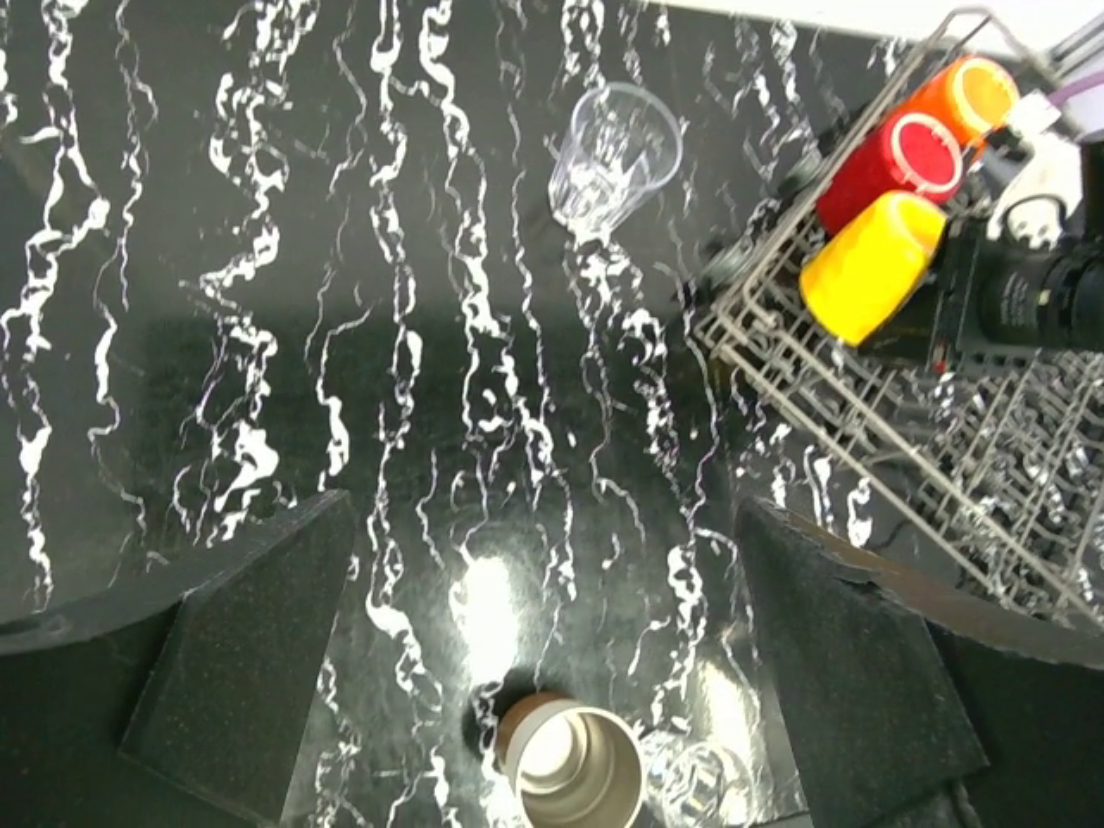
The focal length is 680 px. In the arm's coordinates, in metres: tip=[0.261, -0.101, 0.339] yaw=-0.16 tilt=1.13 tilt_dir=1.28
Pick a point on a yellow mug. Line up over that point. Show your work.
Yellow mug: at (868, 271)
Spot straight below the gripper: (409, 560)
Error right in the image: about 0.298 m
Error up in the image: about 0.206 m
Image right, in the arm's axes = (cos(yaw), sin(yaw)) = (cos(-0.16), sin(-0.16)) = (0.987, -0.159)
Image up, in the arm's axes = (-sin(yaw), cos(yaw)) = (0.159, 0.987)
Move = error right * image right + error up * image up = 0.298 * (0.987, -0.159) + 0.206 * (0.159, 0.987) = (0.327, 0.156) m
Goal = tip + move = (0.261, -0.101) + (0.327, 0.156) = (0.588, 0.055) m
Distance to move = sqrt(0.327^2 + 0.156^2) = 0.362 m
Lined up to begin with (within 0.02 m)? 0.362 >= 0.02, so no
